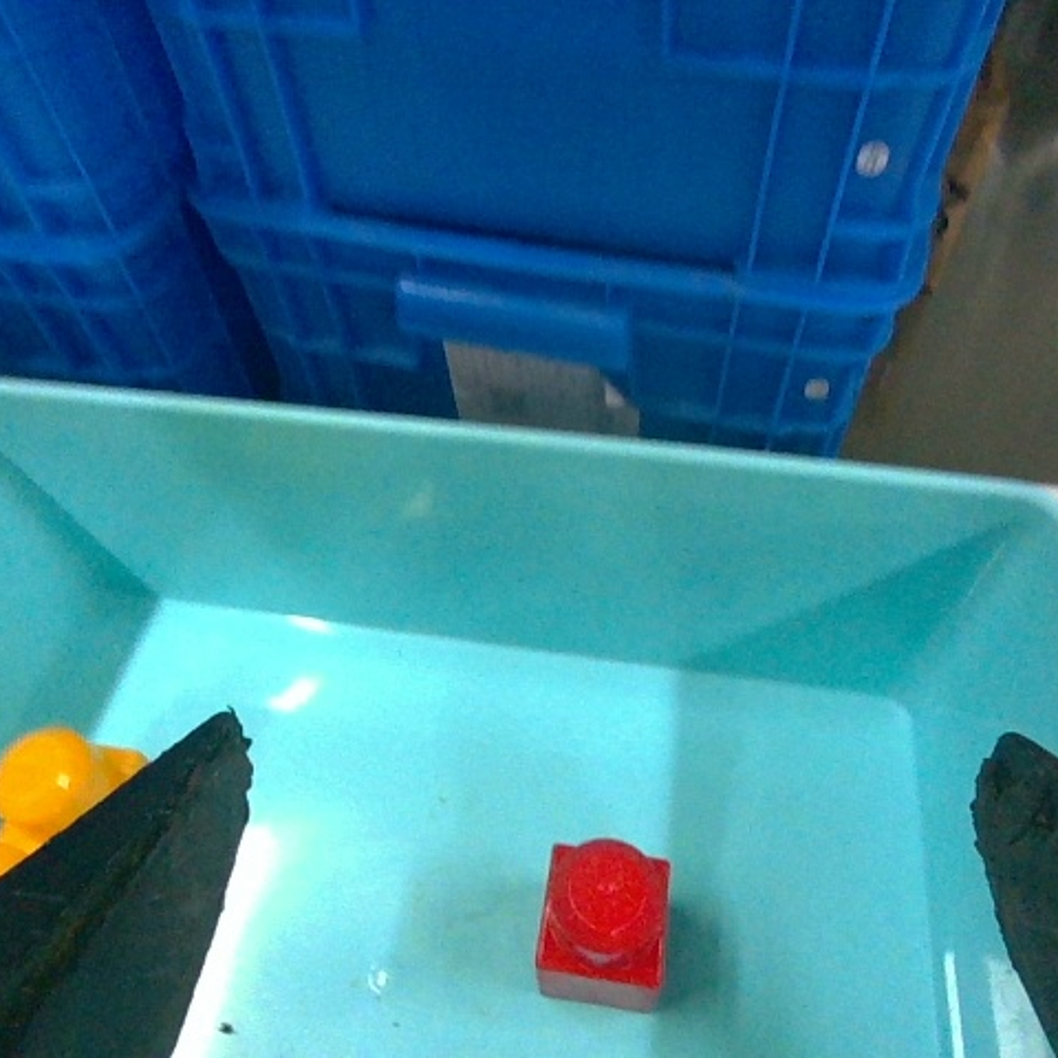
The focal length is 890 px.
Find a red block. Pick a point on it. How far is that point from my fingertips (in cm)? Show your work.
Where the fingertips would meet: pixel (609, 749), depth ≈ 10.1 cm
Red block: pixel (605, 922), depth ≈ 20.9 cm
Forward = object depth − fingertip depth = 20.9 − 10.1 = 10.8 cm
Right of the fingertips ≈ 0.9 cm
Down from the fingertips ≈ 6.6 cm
Total distance = √(forward² + right² + down²) = √(10.8² + 0.9² + 6.6²) = 12.7 cm
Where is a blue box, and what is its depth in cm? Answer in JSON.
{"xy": [585, 155], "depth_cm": 33.7}
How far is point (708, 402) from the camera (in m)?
0.41
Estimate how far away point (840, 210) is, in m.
0.33
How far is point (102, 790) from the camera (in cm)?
23.6
